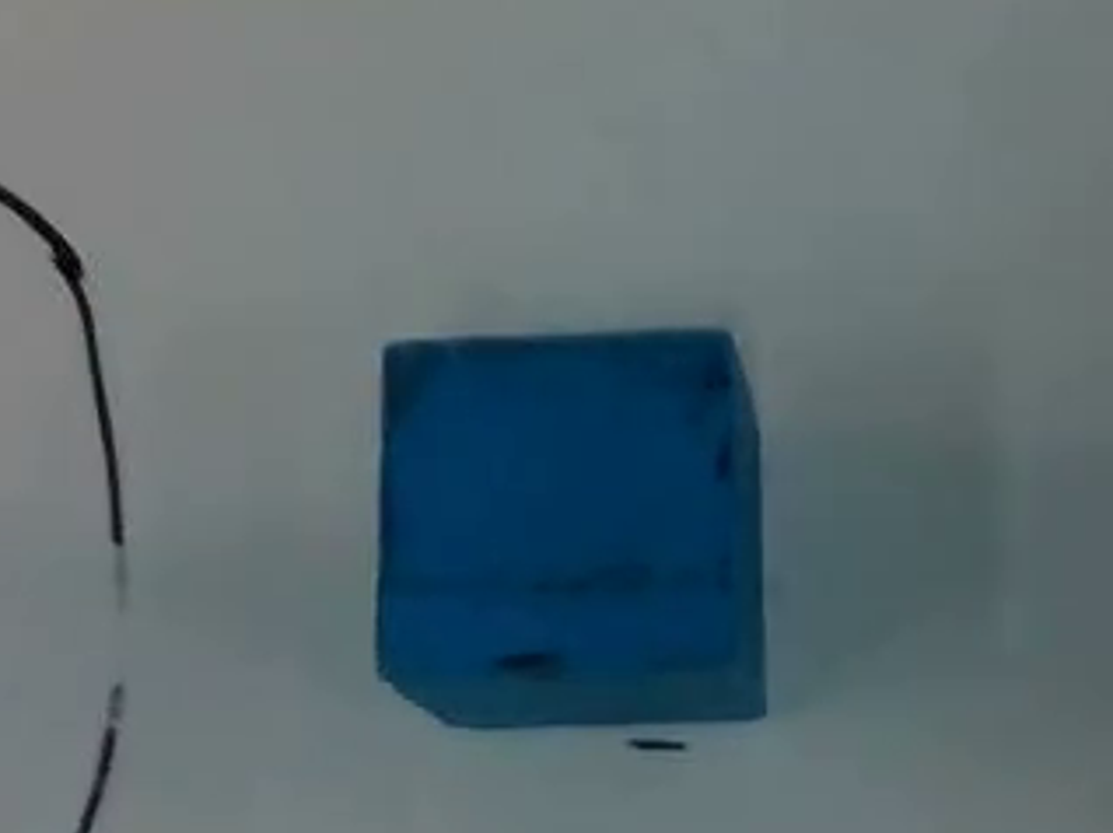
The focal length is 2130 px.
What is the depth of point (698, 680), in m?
0.29
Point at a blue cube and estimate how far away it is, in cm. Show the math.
Location: (575, 502)
Edge pixels: (383, 534), (757, 524)
Size in pixels = √((757 - 383)² + (534 - 524)²) = 374 px
True size ≈ 5.1 cm
Distance from the camera = focal length × true size / size in pixels = 2130 × 5.1 / 374 = 29.0 cm
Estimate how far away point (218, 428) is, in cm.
35.1
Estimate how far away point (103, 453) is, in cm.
35.2
